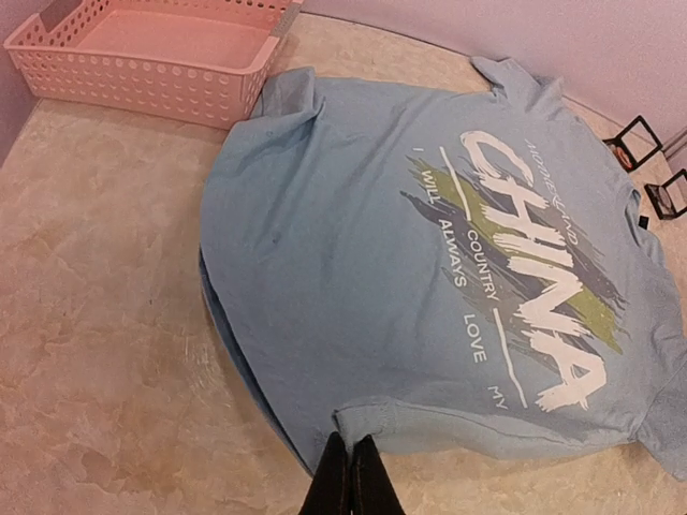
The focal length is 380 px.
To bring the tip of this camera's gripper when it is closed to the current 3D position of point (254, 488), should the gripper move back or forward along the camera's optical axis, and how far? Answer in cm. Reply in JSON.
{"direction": "forward", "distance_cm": 13.0}

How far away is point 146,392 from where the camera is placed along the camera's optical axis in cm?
23.3

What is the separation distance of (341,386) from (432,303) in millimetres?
106

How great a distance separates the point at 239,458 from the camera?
231 mm

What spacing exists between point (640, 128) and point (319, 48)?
717 mm

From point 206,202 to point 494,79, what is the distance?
1.493 feet

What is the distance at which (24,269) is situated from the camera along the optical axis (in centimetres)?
23.8

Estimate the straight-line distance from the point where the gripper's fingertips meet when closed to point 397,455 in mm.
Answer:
194

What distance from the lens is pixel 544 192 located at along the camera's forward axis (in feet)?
1.385

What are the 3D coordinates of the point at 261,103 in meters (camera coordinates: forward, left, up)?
(0.359, 0.085, 0.157)

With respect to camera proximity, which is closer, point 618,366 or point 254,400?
point 254,400

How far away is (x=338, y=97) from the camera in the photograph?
391mm

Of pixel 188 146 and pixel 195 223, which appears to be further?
pixel 188 146

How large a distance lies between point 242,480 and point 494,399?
210 millimetres

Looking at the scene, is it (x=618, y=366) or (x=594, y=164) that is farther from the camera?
(x=594, y=164)

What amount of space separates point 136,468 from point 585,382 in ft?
1.339

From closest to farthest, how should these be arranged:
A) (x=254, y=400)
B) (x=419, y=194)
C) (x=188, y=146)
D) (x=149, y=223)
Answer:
(x=254, y=400)
(x=149, y=223)
(x=188, y=146)
(x=419, y=194)

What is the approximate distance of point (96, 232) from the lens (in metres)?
0.270

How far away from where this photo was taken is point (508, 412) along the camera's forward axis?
0.937 feet

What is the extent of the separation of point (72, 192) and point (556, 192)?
0.538 meters

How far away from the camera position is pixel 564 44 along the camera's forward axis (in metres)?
0.497

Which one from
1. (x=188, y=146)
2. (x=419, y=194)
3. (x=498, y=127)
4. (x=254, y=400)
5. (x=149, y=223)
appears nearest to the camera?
(x=254, y=400)

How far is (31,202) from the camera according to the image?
0.262m

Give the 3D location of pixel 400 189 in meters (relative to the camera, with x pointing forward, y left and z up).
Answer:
(0.357, -0.054, 0.066)

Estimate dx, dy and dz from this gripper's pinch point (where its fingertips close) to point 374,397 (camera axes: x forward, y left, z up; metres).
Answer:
(0.168, -0.020, -0.050)

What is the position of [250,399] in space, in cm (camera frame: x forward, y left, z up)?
(25.1, 6.6, -10.0)

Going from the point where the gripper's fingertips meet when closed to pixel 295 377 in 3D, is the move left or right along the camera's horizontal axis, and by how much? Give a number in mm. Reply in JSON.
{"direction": "left", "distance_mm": 35}
